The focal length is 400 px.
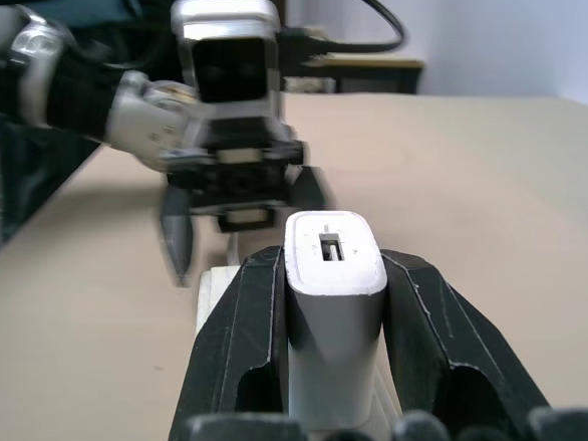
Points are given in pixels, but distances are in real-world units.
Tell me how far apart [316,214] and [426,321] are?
0.04 meters

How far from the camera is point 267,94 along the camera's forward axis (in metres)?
0.20

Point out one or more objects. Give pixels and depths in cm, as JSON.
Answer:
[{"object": "white charger", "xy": [334, 311], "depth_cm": 8.0}]

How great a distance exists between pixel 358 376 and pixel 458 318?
3.5cm

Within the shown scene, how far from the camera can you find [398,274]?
0.264ft

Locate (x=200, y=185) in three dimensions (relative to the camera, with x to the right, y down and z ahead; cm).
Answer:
(-4.9, -1.8, 20.8)

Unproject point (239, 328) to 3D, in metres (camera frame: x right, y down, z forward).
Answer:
(-0.009, 0.017, 0.064)

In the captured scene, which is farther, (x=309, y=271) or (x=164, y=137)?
(x=164, y=137)

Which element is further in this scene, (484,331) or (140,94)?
(140,94)

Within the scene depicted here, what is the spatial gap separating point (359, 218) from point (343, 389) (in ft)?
0.14

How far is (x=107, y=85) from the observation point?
262 millimetres

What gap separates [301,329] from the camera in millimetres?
83

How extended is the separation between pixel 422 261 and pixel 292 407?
0.05 metres

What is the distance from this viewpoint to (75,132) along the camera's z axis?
0.27m

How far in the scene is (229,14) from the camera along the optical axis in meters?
0.18

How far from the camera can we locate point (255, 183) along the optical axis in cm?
21.6

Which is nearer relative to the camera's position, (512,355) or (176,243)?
(512,355)

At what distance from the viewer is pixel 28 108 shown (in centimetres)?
25.5
